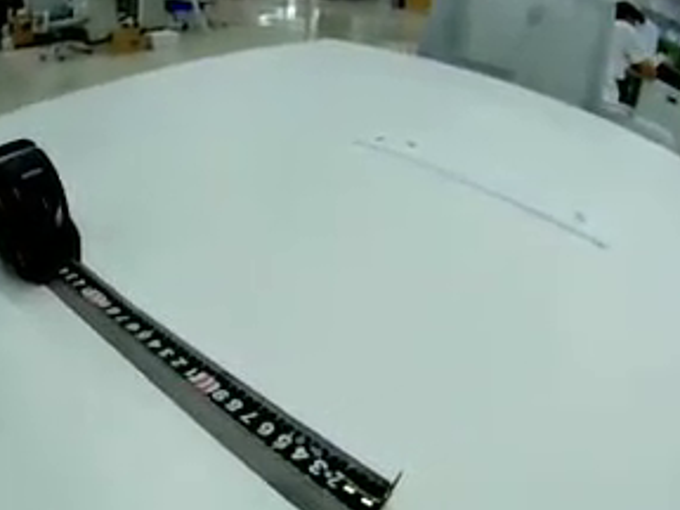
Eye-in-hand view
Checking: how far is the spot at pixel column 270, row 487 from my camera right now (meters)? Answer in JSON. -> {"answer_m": 0.191}
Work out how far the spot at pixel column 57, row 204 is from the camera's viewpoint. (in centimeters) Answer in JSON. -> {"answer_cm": 28.3}
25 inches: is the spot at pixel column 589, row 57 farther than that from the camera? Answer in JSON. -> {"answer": true}
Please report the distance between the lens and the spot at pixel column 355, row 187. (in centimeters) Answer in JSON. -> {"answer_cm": 41.2}
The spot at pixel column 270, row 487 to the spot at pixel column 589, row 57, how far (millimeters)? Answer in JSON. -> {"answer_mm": 1070}
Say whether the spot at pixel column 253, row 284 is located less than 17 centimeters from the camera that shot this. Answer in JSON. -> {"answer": false}
